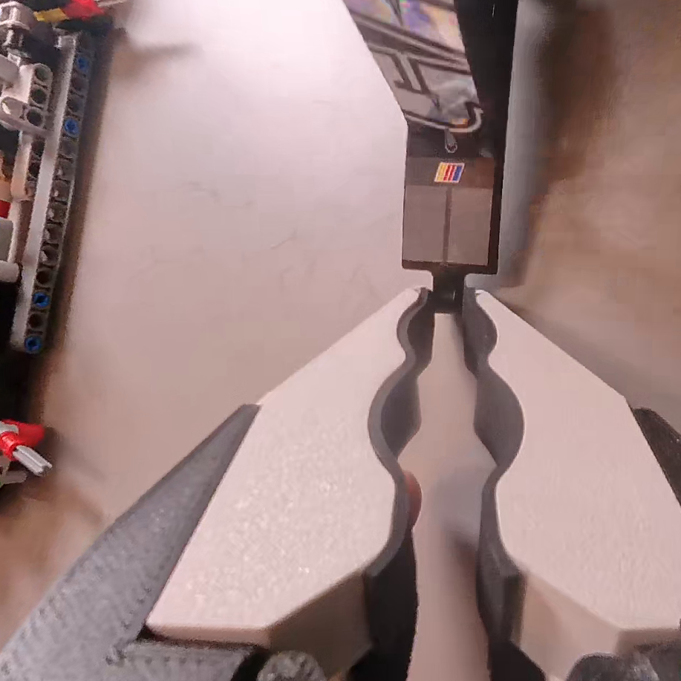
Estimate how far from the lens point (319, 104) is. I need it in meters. Roughly 0.189 metres
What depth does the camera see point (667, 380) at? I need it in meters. Roughly 0.124 metres
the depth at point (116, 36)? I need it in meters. Roughly 0.247 metres
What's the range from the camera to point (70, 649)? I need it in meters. Roughly 0.068 metres
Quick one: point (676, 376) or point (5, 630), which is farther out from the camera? Point (5, 630)
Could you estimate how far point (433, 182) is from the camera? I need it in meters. Roughly 0.145 metres
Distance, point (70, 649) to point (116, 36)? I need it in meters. Roughly 0.238 metres
